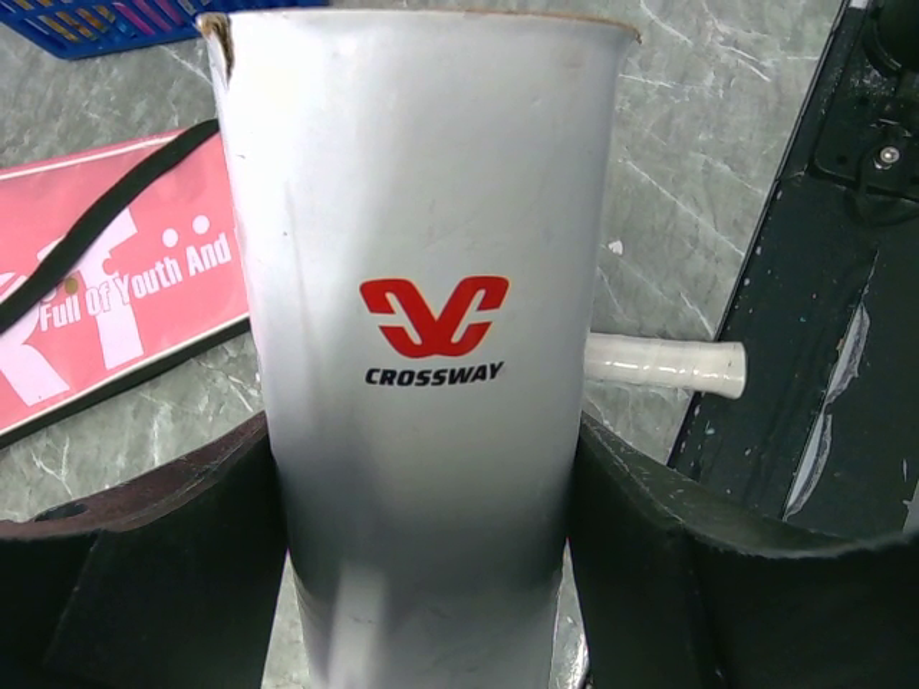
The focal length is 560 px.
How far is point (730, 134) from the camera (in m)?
0.350
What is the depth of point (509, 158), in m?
0.071
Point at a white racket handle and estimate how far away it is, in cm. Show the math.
Location: (704, 366)
Opposite edges: (664, 384), (667, 340)
Span in the image = sqrt((667 - 664)**2 + (384 - 340)**2) = 44 px
Actual span ~ 2.5 cm
Distance from the camera = focal length * actual span / span in the image = 560 * 2.5 / 44 = 31.8 cm
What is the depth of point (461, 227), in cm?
7.4
